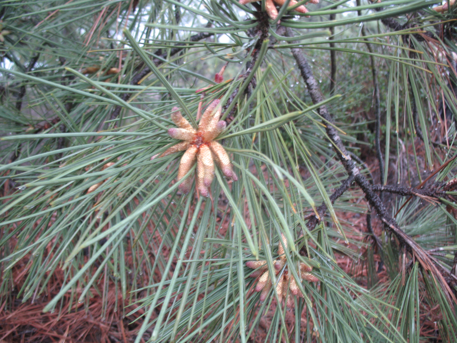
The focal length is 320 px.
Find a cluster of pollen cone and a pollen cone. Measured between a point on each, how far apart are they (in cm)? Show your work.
Cluster of pollen cone: at (200, 148), depth: about 19.9 cm
Pollen cone: at (187, 167), depth: about 19.6 cm
Offset in the image plane: about 1.4 cm
Depth offset = 19.9 - 19.6 = 0.3 cm
Distance = sqrt(offset in the image plane^2 + depth offset^2) = sqrt(1.4^2 + 0.3^2) = 1.4 cm
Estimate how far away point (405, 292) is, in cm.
26.8
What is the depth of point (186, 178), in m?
0.198
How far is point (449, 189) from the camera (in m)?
0.274
